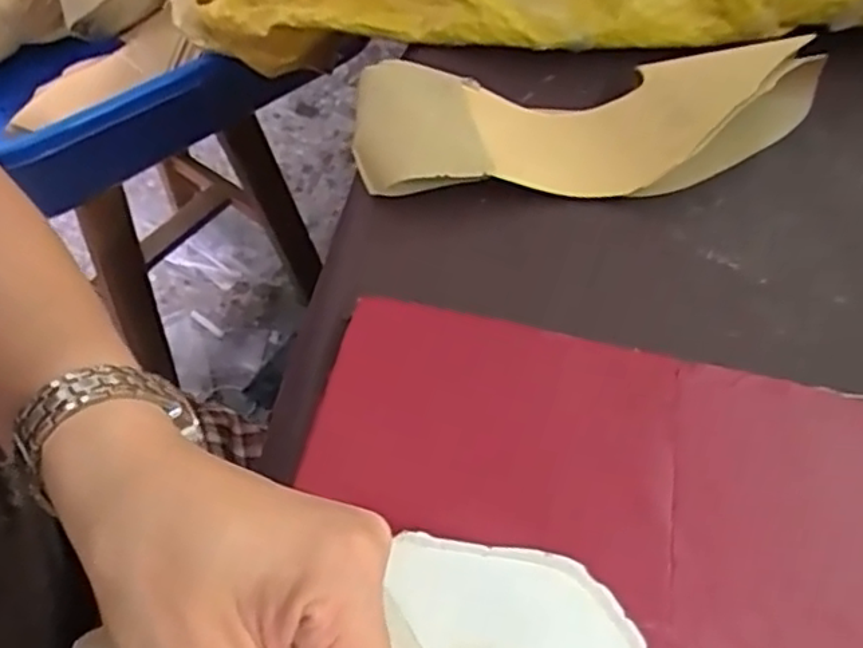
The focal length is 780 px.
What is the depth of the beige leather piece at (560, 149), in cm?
42.4
